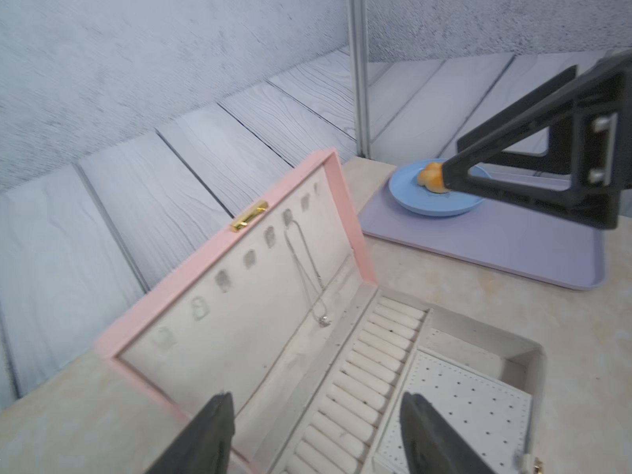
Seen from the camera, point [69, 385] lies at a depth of 15 in.
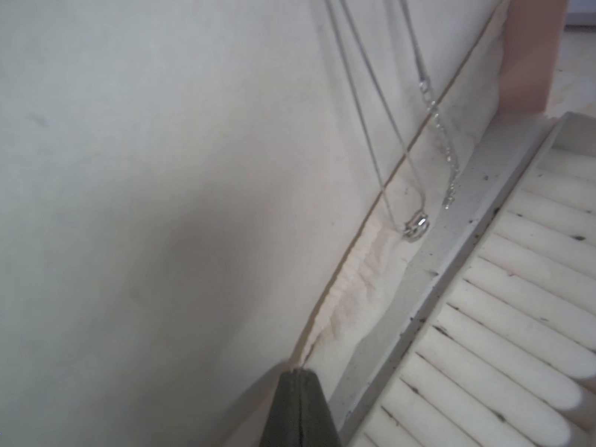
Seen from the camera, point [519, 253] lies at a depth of 7 in.
